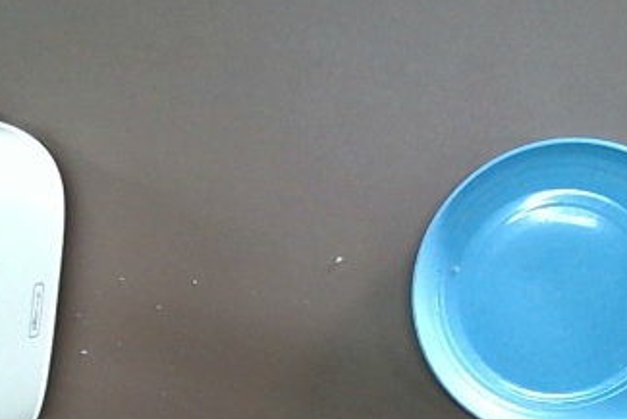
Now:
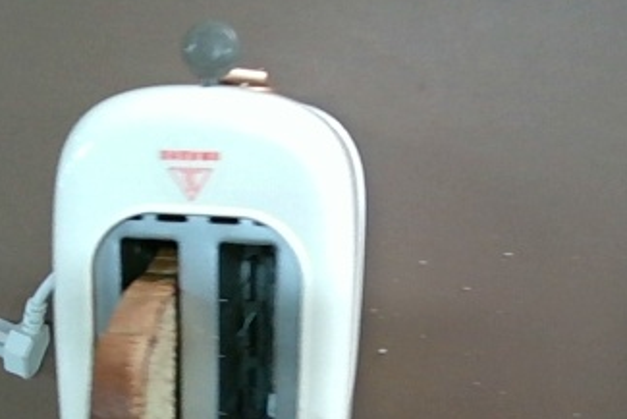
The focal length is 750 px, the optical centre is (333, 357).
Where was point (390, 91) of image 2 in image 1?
[102, 128]
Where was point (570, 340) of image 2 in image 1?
[246, 367]
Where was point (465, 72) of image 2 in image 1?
[165, 120]
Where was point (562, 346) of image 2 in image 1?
[239, 371]
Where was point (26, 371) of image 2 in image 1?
out of view
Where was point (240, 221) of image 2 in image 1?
out of view
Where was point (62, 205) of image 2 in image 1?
out of view
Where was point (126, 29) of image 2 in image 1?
out of view
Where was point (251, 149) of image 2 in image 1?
out of view
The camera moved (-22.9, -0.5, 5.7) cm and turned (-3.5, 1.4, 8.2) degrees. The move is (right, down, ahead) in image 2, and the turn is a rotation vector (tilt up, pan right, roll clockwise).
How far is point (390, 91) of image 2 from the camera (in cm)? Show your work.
Match in image 1: (102, 128)
Lens distortion: small
Corrected for the turn = (102, 128) rotated by (3.5, -1.4, -8.2) degrees = (42, 113)
Parallax in x = 42 - 390 = -348 px
Pixels from centre = 42 - 333 = -291 px
Depth = (focal length · move right - pixels from centre · move ahead) / parallax = (750 · (-22.9) - (-291) · 5.7) / (-348) = (-17175 - (-1658.7)) / (-348) = -15516.3 / (-348) = 44.6 cm
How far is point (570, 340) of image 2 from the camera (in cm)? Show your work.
Match in image 1: (246, 367)
Lens distortion: small
Corrected for the turn = (246, 367) rotated by (3.5, -1.4, -8.2) degrees = (226, 335)
Parallax in x = 226 - 570 = -344 px
Pixels from centre = 226 - 333 = -107 px
Depth = (focal length · move right - pixels from centre · move ahead) / parallax = (750 · (-22.9) - (-107) · 5.7) / (-344) = (-17175 - (-609.9)) / (-344) = -16565.1 / (-344) = 48.2 cm
